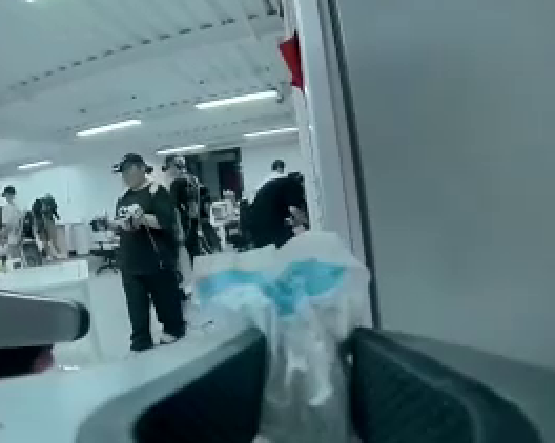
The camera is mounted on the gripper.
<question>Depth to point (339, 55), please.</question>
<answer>~16.6 in</answer>
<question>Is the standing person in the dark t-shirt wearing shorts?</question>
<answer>No, long dark pants.</answer>
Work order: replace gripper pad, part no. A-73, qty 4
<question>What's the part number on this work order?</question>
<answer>The part number is A-73.</answer>
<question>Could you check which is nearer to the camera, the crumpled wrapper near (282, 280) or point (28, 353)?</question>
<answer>The crumpled wrapper near (282, 280)</answer>
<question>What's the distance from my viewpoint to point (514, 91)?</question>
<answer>~15.0 in</answer>
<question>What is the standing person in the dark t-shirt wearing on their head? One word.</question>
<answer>Cap</answer>
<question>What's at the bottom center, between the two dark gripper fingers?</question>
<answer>Crumpled clear and blue plastic</answer>
